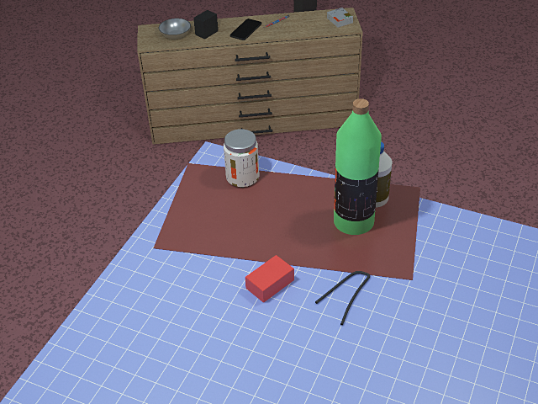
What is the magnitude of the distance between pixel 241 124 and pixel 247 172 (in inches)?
58.42

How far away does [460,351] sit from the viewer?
1477mm

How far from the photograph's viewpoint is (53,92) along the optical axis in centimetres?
358.4

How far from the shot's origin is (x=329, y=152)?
3.215 meters

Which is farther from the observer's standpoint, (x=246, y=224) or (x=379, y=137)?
(x=246, y=224)

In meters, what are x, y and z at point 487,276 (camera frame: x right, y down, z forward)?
(0.439, 0.150, 1.609)

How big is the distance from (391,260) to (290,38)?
157.1 cm

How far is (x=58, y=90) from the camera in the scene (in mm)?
3592

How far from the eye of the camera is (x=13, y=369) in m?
2.487

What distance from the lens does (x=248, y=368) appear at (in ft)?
4.801

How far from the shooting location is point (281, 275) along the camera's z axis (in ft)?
5.179

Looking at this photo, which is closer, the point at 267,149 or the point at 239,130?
the point at 239,130

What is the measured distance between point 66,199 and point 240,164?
4.824 ft

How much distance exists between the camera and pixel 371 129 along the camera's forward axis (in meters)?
1.544

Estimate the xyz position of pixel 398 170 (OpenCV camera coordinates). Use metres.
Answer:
(0.504, -0.123, 3.124)

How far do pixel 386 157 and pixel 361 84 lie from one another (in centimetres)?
191.1

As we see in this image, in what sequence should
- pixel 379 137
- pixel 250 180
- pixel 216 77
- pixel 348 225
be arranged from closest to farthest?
1. pixel 379 137
2. pixel 348 225
3. pixel 250 180
4. pixel 216 77

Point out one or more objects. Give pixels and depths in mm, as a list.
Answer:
- block (269, 279): 1573 mm
- bottle (356, 171): 1583 mm
